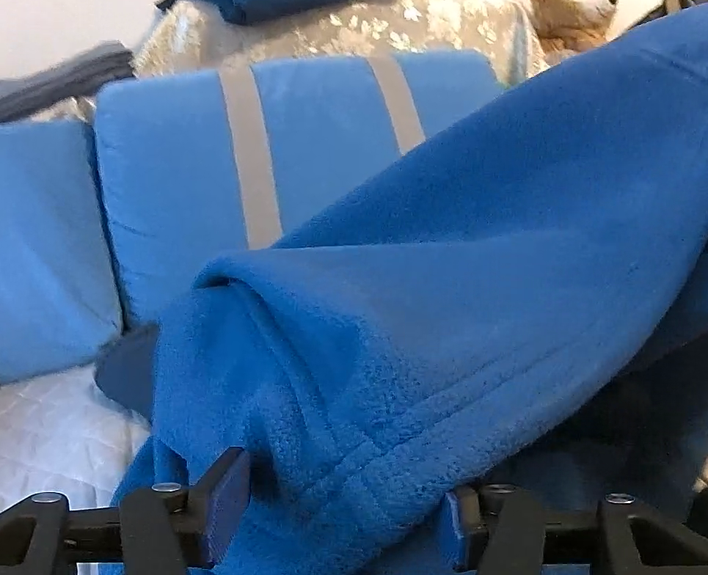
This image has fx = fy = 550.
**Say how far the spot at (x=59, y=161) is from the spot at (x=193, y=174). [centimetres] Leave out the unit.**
18.8

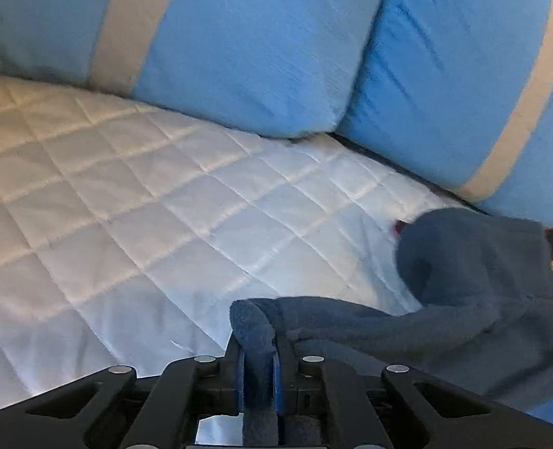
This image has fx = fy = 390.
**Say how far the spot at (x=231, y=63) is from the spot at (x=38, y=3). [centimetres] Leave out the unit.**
14.6

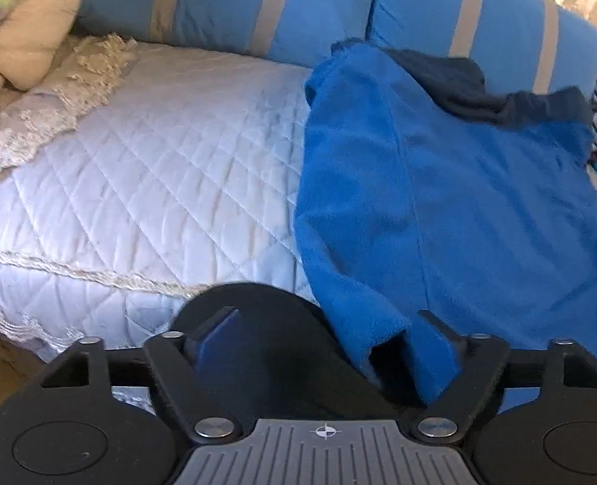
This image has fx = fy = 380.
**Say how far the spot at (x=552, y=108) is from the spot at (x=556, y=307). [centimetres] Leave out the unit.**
49.3

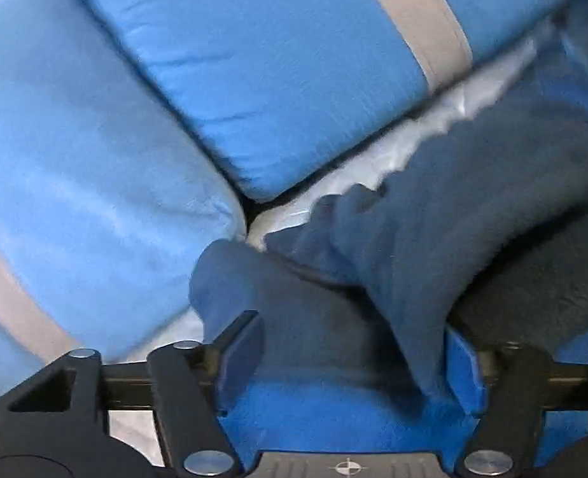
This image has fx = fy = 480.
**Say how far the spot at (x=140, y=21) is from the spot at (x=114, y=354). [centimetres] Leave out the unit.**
28.4

